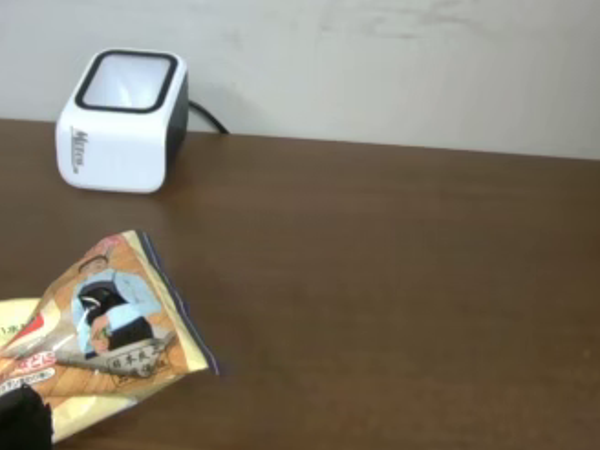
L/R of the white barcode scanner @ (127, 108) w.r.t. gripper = left
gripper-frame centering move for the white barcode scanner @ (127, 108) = left by 17.2 centimeters / down by 6.0 centimeters
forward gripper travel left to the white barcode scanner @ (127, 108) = 40.6 centimeters
